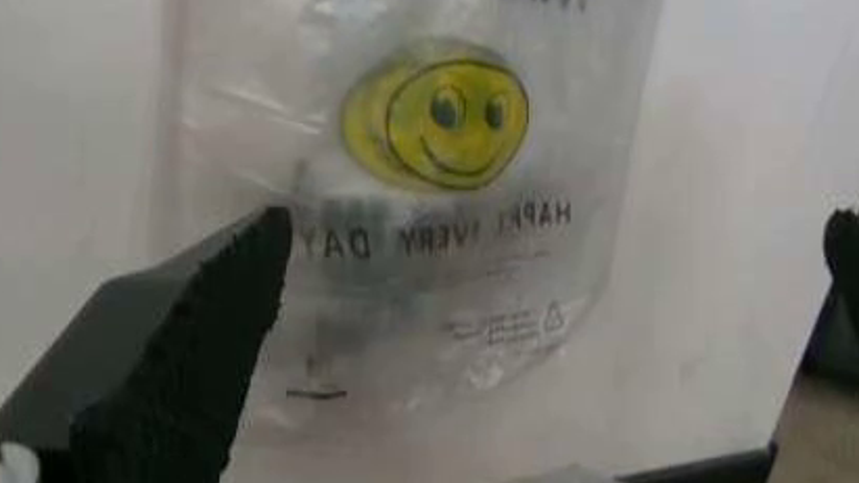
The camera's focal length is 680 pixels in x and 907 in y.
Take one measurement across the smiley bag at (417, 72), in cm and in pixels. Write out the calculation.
Physical span ≈ 31.6 cm
Edge pixels: (173, 69), (644, 76)
Span in the image = √((644 - 173)² + (76 - 69)²) = 471 px
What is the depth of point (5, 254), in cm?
38.5
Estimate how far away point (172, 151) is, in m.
0.39
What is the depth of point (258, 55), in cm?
37.6
